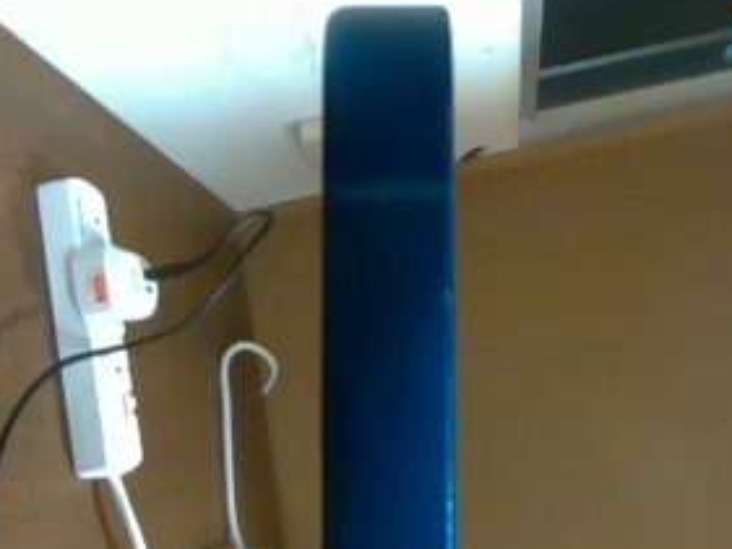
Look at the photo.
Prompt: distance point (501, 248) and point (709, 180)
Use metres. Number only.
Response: 0.251

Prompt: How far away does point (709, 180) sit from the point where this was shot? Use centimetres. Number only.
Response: 96.6

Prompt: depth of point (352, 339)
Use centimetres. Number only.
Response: 6.8

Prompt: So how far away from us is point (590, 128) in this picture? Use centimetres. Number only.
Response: 101.0

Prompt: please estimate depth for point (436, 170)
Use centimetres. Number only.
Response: 7.0

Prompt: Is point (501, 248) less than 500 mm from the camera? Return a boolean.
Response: false

